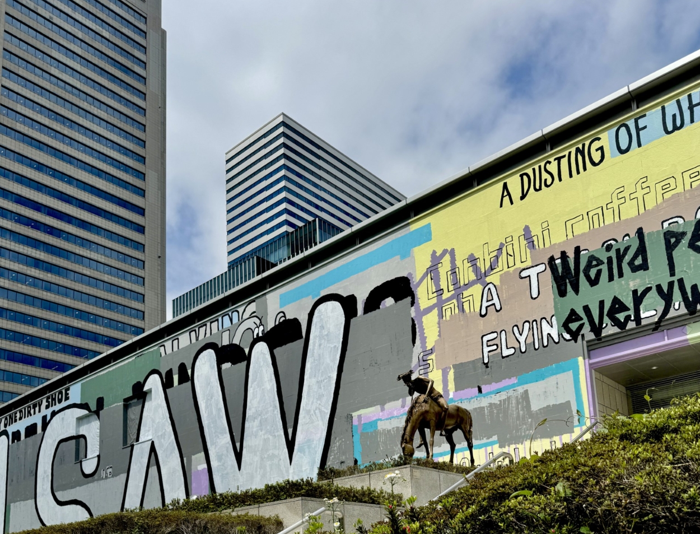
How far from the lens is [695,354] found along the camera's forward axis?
21.1 metres

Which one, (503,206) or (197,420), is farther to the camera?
(197,420)

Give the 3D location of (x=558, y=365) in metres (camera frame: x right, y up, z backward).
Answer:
(6.09, -2.89, -22.67)

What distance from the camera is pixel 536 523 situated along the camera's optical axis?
8.69 meters

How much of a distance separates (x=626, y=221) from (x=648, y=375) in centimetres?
461

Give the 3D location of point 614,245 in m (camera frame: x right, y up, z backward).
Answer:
(7.53, 0.61, -22.09)

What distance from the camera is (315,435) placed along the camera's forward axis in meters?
30.0

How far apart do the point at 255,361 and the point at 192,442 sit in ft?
18.4

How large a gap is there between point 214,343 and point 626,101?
21.7 meters

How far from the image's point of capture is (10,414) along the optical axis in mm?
52352

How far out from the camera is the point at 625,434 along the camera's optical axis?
33.9 ft

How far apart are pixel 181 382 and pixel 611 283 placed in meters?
22.9

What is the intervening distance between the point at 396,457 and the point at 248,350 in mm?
10877

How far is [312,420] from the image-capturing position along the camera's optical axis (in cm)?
3036

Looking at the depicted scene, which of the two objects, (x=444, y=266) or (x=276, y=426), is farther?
(x=276, y=426)

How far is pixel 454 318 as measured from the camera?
2573cm

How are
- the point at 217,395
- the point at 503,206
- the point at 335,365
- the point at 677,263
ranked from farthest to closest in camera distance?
the point at 217,395
the point at 335,365
the point at 503,206
the point at 677,263

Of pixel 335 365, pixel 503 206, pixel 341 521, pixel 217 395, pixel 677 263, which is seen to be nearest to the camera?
pixel 341 521

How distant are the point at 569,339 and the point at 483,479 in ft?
39.0

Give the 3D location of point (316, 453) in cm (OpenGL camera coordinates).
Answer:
(-130, -715, -2976)

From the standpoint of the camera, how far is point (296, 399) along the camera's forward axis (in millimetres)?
31331

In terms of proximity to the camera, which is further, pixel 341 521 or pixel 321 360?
pixel 321 360

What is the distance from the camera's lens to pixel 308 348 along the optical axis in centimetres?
3141
